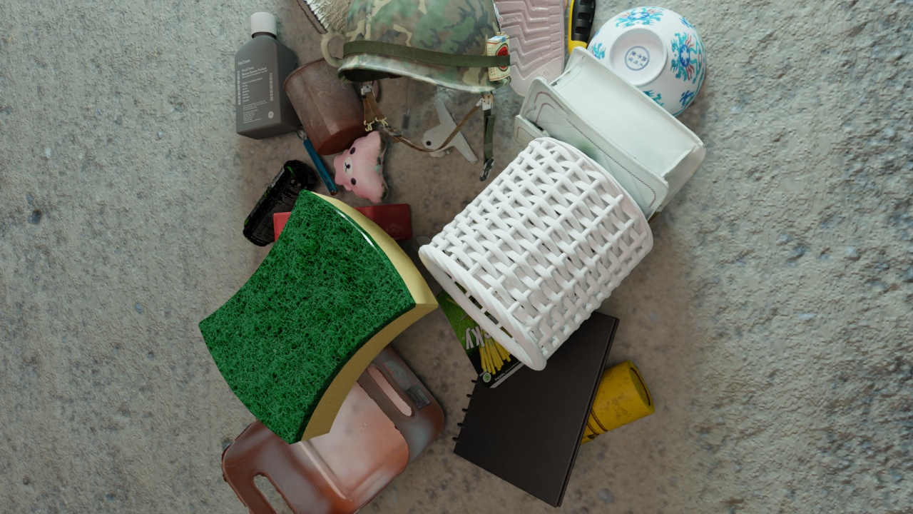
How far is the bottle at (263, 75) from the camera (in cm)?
95.2
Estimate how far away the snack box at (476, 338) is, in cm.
85.2
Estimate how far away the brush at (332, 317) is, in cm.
77.7
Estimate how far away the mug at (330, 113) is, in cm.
90.5
